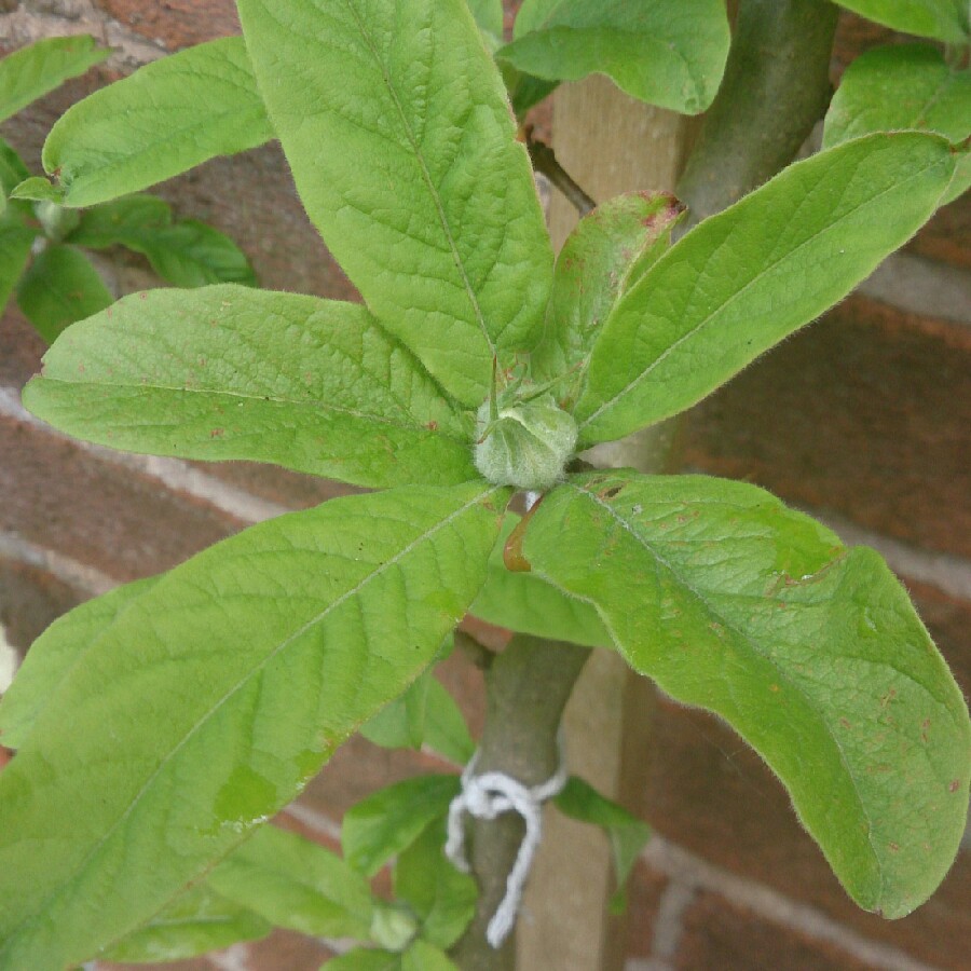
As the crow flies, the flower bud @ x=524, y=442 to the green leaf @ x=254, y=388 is 58mm.
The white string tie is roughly 29mm across.
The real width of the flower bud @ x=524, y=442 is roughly 21mm.
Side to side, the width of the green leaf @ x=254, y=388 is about 35mm.
